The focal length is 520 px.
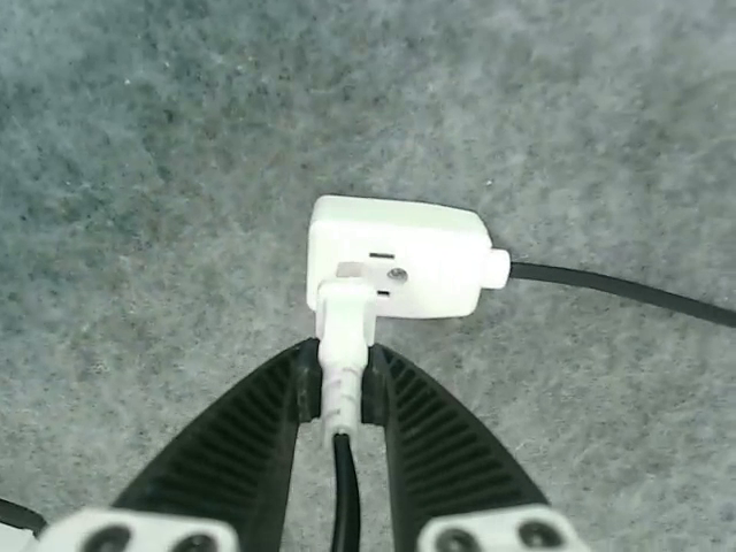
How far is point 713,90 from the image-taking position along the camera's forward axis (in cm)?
13.6

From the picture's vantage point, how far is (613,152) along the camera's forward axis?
14.5cm

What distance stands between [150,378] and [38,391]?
0.045 metres

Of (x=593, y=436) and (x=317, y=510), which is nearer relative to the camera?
(x=593, y=436)

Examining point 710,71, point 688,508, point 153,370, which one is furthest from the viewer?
point 688,508

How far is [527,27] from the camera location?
13.1 centimetres

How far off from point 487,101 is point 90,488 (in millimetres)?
218

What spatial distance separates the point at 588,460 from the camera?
0.201 m

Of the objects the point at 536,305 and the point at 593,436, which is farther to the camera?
the point at 593,436

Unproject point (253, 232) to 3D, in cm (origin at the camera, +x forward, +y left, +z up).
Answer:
(16.0, 3.9, 1.4)

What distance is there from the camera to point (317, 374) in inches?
4.68

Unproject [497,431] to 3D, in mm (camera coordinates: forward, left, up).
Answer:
(195, -44, -58)

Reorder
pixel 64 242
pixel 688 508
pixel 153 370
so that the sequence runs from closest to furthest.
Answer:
1. pixel 64 242
2. pixel 153 370
3. pixel 688 508

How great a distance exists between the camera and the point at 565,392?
0.609 ft

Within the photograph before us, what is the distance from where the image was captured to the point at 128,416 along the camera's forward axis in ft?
0.651

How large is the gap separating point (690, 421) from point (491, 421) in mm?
72

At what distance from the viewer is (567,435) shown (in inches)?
7.67

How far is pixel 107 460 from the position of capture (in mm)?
211

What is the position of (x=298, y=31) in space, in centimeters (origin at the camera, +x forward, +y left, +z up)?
(13.3, 2.1, 6.3)

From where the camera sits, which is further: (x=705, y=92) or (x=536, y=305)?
(x=536, y=305)

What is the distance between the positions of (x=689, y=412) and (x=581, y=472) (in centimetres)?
4.6

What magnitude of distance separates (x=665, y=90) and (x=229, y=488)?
140 millimetres
